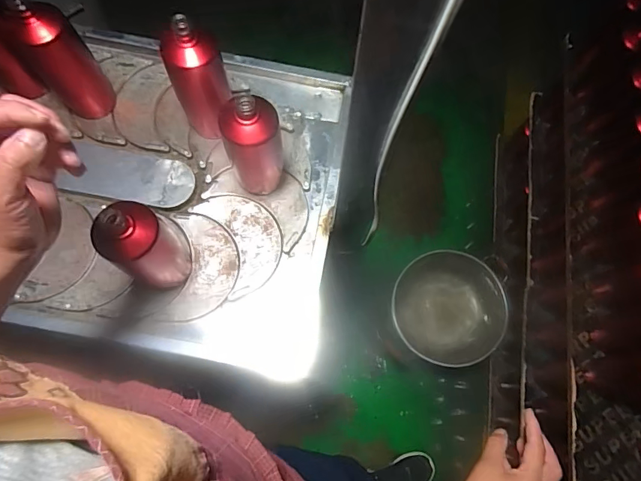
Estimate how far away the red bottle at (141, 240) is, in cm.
57.8
